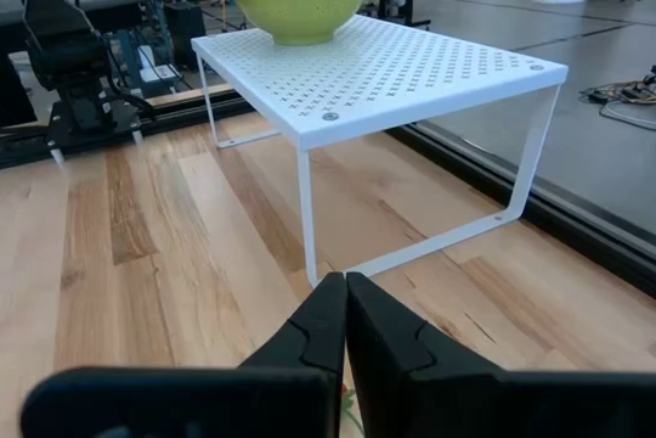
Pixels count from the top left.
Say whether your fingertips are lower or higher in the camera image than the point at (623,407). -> Higher.
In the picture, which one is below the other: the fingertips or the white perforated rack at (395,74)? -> The fingertips.
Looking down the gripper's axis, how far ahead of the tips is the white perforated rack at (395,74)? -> Around 0.223 m.
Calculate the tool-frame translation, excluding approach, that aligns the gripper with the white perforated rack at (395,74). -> Right 0.055 m, up 0.054 m.
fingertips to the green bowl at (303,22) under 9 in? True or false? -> False.
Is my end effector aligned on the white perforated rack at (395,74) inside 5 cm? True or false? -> False.
